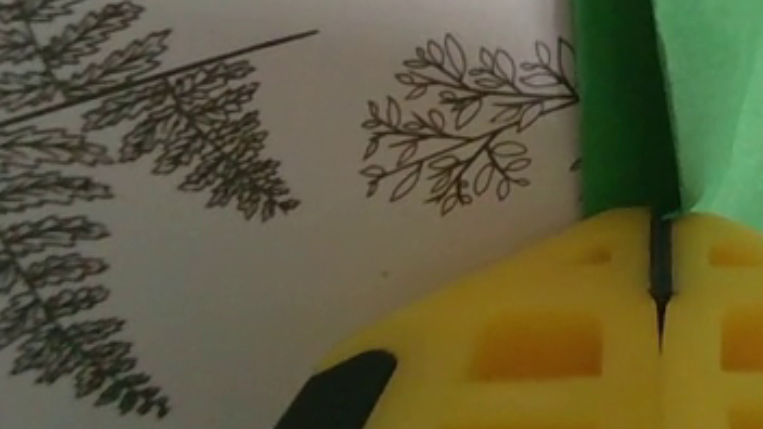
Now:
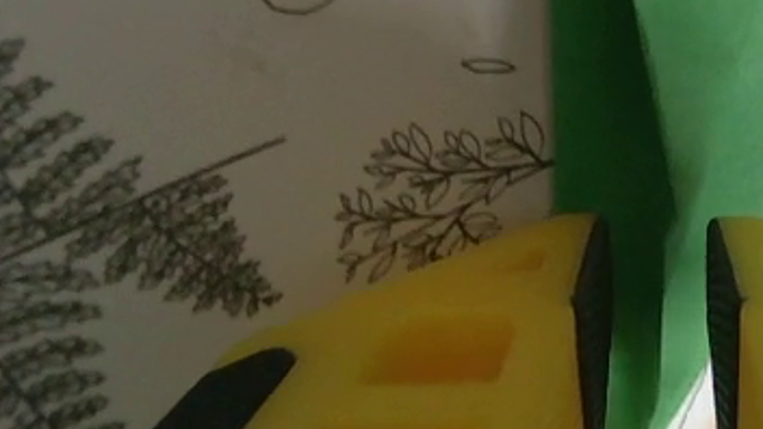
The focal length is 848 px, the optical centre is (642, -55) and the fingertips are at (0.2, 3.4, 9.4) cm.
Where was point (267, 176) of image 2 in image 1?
[296, 70]
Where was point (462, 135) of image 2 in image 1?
[498, 54]
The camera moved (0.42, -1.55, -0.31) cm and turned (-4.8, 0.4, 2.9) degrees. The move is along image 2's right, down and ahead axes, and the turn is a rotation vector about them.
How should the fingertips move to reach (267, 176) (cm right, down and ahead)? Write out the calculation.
Same point in image 1: (296, 70)
Lens distortion: small
With the camera's turn undone = (296, 70) rotated by (4.8, -0.4, -2.9) degrees = (297, 16)
Disparity in y = 16 - 176 = -160 px
Pixels from centre = 16 - (-55) = 71 px
Depth = (focal length * move down - pixels from centre * move ahead) / disparity = (848 * (-1.55) - 71 * (-0.31)) / (-160) = (-1314.4 - (-22.01)) / (-160) = -1292.39 / (-160) = 8.1 cm
Right of the camera = (x - centre x) * depth / focal length = (267 - 642) * 8.1 / 848 = -3.6 cm
Down from the camera = (y - centre y) * depth / focal length = (176 - (-55)) * 8.1 / 848 = 2.2 cm
Offset = (right, down, depth) - fingertips = (-3.6, 2.2, 8.1) - (0.2, 3.4, 9.4) = (-3.8, -1.2, -1.3) cm
Would closing now pinch that exact spot? maybe
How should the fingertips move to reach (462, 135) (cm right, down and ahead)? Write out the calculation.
Same point in image 1: (498, 54)
Lens distortion: small
With the camera's turn undone = (498, 54) rotated by (4.8, -0.4, -2.9) degrees = (497, -10)
Disparity in y = -10 - 135 = -145 px
Pixels from centre = -10 - (-55) = 45 px
Depth = (focal length * move down - pixels from centre * move ahead) / disparity = (848 * (-1.55) - 45 * (-0.31)) / (-145) = (-1314.4 - (-13.95)) / (-145) = -1300.45 / (-145) = 9.0 cm
Right of the camera = (x - centre x) * depth / focal length = (462 - 642) * 9.0 / 848 = -1.9 cm
Down from the camera = (y - centre y) * depth / focal length = (135 - (-55)) * 9.0 / 848 = 2.0 cm
Offset = (right, down, depth) - fingertips = (-1.9, 2.0, 9.0) - (0.2, 3.4, 9.4) = (-2.1, -1.4, -0.4) cm
Would closing now pinch that exact spot? maybe
